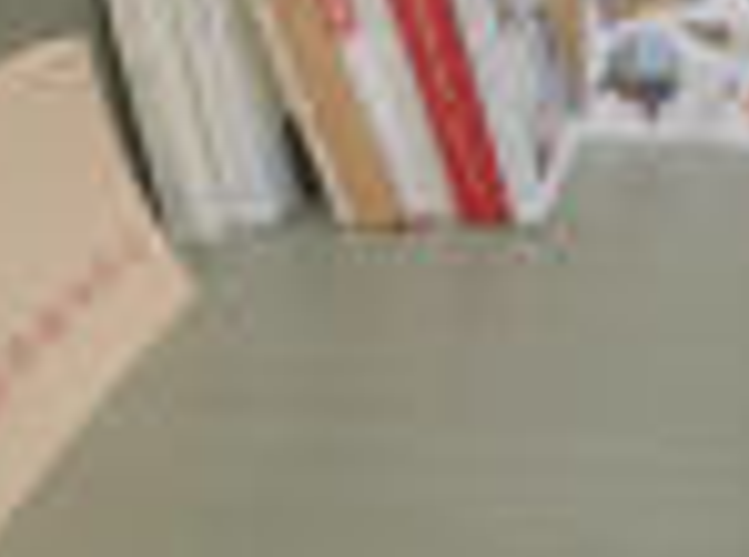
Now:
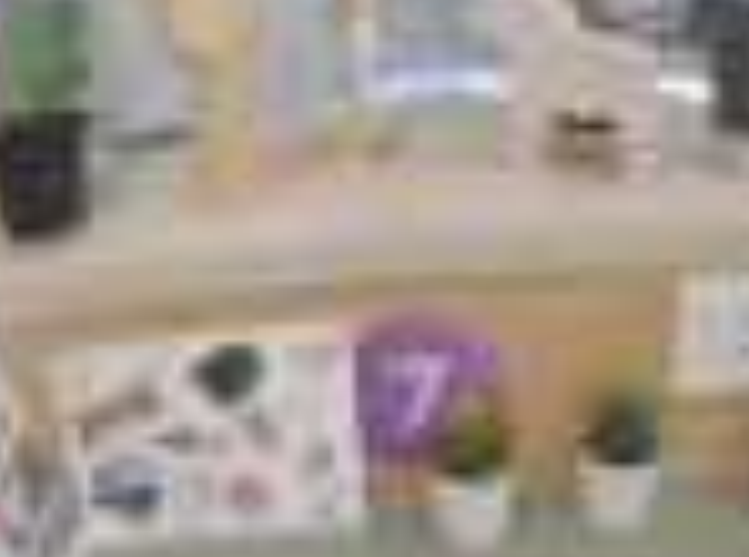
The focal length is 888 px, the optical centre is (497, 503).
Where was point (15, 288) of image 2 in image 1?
out of view
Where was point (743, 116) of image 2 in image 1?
out of view
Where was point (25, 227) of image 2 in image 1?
out of view
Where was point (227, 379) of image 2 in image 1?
out of view
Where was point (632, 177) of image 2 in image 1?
out of view
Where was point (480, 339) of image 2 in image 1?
out of view
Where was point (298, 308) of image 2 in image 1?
out of view
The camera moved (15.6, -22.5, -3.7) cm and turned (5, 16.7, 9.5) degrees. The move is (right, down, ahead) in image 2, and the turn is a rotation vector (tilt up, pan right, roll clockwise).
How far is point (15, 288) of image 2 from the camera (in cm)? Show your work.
Match in image 1: out of view, so can't triangulate
Estimated depth ≈ 51.2 cm
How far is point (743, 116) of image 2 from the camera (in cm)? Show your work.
Match in image 1: out of view, so can't triangulate
Estimated depth ≈ 59.7 cm
